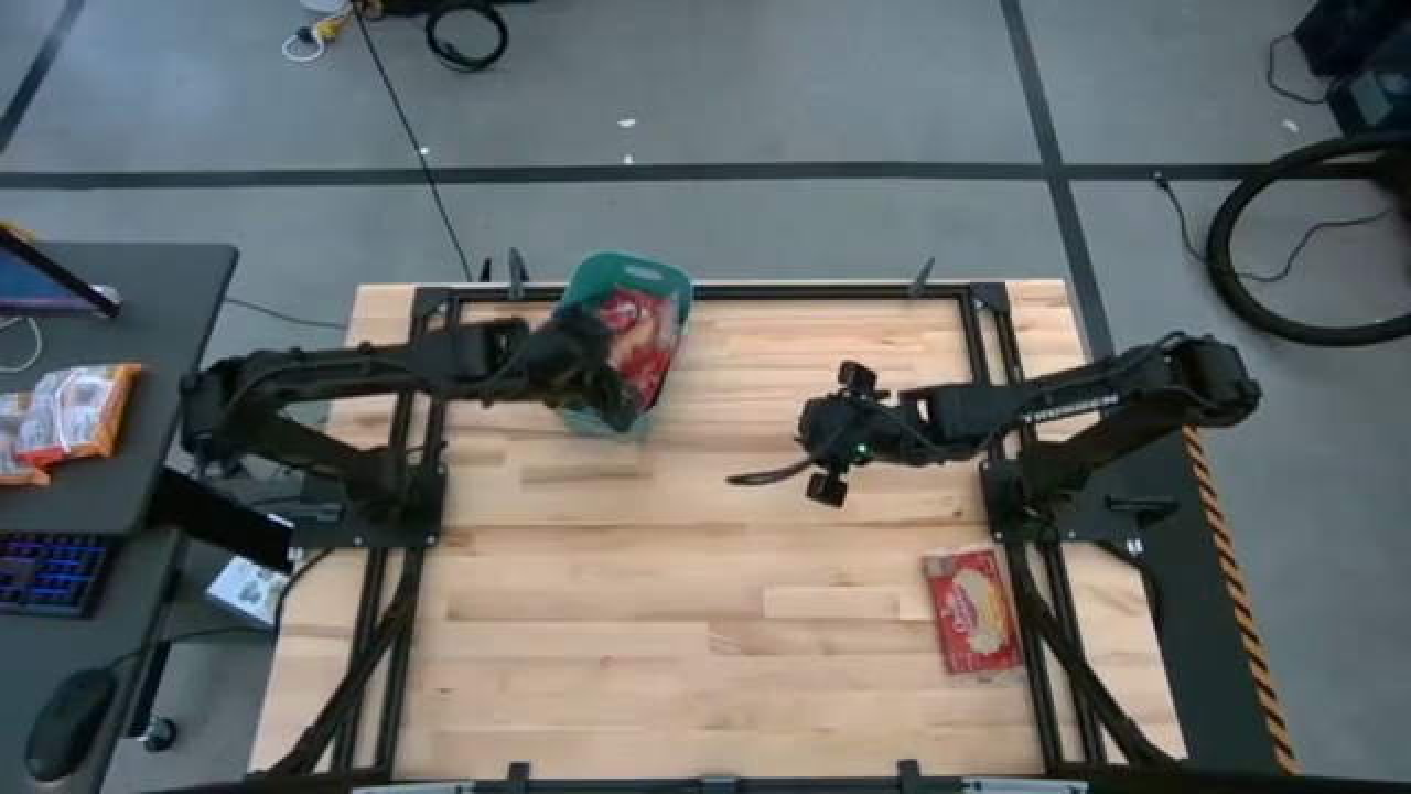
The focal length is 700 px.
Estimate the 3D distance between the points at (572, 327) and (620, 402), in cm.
12.7
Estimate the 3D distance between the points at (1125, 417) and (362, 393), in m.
0.818
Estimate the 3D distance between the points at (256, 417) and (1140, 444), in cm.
93.3
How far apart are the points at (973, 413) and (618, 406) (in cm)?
38.9
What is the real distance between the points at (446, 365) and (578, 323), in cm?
13.7
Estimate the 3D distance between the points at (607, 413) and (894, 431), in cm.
32.6
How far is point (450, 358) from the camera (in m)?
0.696
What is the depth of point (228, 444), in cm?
67.6
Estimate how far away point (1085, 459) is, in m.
0.843
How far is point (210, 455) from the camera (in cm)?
68.7
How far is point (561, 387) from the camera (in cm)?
79.3
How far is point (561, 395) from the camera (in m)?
0.802
